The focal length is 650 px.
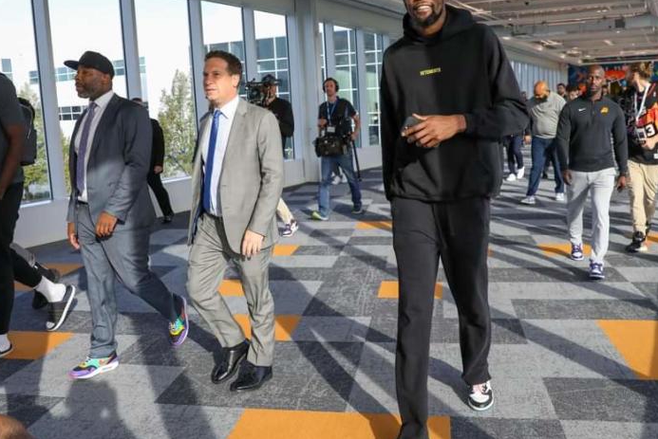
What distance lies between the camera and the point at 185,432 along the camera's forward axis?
305cm

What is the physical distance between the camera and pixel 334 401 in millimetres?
3359

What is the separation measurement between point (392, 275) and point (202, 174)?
2916 mm

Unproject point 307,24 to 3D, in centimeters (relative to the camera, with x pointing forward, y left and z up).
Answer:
(1390, 47, 421)

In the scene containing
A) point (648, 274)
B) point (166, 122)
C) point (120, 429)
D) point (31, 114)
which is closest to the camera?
point (120, 429)

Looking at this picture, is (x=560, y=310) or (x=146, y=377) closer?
(x=146, y=377)

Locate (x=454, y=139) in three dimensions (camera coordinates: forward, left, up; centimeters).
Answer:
(265, -50, 32)

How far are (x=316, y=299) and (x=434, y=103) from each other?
287 cm

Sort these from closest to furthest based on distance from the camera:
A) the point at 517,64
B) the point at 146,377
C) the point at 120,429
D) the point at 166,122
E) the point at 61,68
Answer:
the point at 120,429, the point at 146,377, the point at 61,68, the point at 166,122, the point at 517,64

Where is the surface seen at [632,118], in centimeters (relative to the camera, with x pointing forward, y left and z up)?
(656, -298, 99)

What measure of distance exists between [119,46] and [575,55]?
3014 cm

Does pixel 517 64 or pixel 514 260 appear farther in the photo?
pixel 517 64

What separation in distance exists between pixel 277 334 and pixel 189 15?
8.33 m

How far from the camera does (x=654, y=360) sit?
3.81 m

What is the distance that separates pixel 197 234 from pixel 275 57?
10859mm

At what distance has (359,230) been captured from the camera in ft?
26.9

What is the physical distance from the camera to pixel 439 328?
14.5 feet

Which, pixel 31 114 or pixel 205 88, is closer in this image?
pixel 205 88

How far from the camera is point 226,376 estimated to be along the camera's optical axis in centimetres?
362

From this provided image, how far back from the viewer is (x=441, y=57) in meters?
2.63

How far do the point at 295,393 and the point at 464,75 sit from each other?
73.4 inches

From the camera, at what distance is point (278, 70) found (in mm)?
13898

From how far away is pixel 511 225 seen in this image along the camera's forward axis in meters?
8.29
